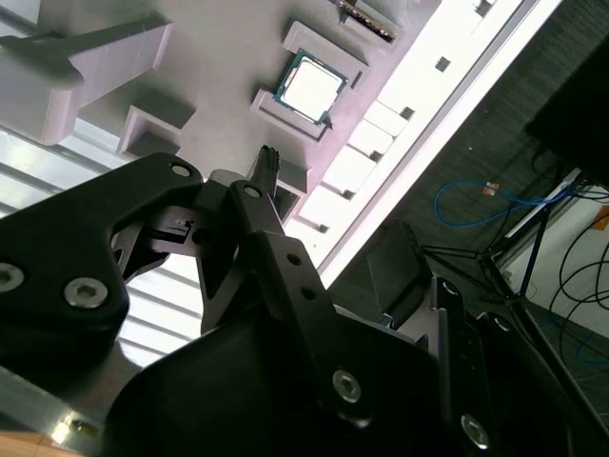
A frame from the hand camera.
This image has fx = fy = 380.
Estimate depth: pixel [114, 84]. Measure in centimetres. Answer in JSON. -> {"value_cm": 20.0}
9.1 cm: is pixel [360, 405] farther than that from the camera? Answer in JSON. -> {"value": false}
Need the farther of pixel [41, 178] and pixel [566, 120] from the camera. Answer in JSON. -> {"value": "pixel [566, 120]"}
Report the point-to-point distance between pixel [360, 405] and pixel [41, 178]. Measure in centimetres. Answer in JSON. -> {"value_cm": 34.2}
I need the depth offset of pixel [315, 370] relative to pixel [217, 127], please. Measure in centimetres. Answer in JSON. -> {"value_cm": -21.4}
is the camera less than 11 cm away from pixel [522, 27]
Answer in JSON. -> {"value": false}
